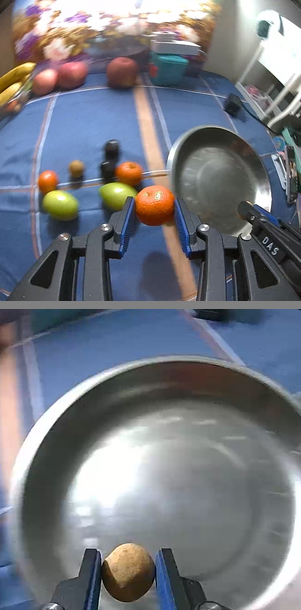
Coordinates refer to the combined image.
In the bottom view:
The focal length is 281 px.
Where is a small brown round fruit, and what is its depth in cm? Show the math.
Position in the image: (129, 578)
Endpoints: (108, 592), (149, 553)
Size in pixels = sqrt((149 - 108)^2 + (592 - 553)^2) = 57 px
Actual size: about 2.4 cm
Distance = focal length * actual size / size in pixels = 281 * 2.4 / 57 = 11.8 cm
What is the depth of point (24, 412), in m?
0.26
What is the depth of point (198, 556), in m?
0.18
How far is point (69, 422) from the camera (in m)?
0.22
